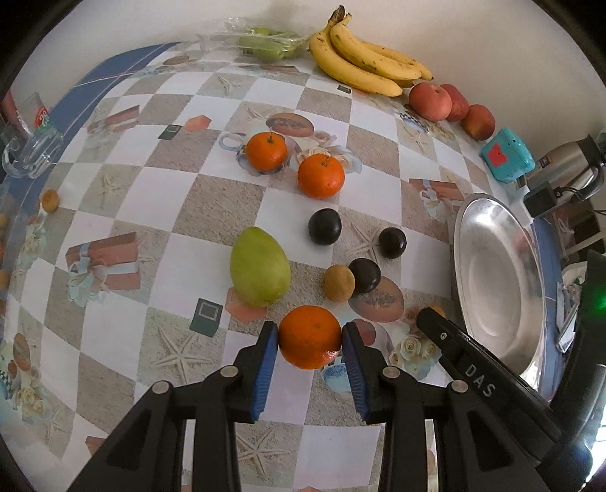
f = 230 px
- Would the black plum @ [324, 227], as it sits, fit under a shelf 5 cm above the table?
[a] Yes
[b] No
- [a]
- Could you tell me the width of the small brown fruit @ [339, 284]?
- 2.3 cm
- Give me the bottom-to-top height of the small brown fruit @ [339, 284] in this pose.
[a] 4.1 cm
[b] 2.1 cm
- [b]
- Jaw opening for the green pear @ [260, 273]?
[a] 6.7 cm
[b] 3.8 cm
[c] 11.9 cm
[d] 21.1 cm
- [b]
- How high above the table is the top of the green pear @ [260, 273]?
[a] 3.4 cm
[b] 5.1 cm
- [a]
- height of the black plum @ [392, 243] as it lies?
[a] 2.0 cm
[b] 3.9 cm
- [a]
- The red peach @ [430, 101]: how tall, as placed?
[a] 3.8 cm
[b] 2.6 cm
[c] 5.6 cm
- [c]
